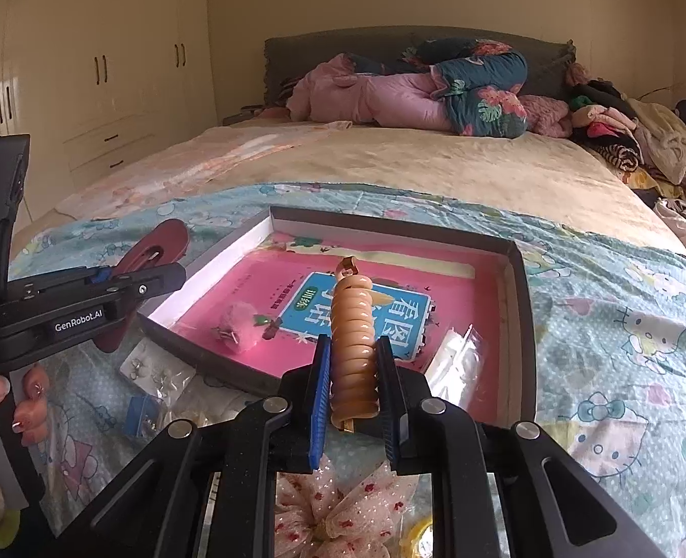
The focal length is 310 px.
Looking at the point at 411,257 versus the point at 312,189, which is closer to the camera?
the point at 411,257

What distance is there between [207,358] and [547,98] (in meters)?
1.860

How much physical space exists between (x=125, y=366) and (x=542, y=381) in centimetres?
33.0

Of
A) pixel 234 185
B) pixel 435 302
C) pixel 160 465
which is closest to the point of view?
pixel 160 465

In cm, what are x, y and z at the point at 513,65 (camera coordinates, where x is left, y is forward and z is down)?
(-71.6, 94.1, -90.0)

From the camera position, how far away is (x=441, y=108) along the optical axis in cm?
103.4

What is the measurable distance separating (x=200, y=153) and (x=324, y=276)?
3.125 ft

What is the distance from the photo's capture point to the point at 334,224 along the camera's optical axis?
37.1 centimetres

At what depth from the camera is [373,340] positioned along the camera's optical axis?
0.394 ft

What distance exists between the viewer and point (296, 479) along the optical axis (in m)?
0.134

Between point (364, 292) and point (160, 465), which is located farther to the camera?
point (364, 292)

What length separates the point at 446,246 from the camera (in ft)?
1.074

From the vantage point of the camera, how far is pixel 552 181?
593 millimetres

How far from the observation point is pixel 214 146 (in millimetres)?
1040

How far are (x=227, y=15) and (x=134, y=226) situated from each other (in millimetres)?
2753

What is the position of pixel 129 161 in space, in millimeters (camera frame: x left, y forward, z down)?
(1637, 1845, -871)

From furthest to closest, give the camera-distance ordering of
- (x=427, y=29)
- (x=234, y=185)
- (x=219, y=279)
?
(x=427, y=29), (x=234, y=185), (x=219, y=279)

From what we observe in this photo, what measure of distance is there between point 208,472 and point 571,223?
1.831ft

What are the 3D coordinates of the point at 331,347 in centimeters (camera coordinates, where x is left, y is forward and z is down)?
(0.5, 12.1, 2.7)

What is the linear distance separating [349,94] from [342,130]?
244mm

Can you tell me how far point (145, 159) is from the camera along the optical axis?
1127 mm

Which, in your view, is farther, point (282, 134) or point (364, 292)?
point (282, 134)

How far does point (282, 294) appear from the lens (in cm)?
29.7
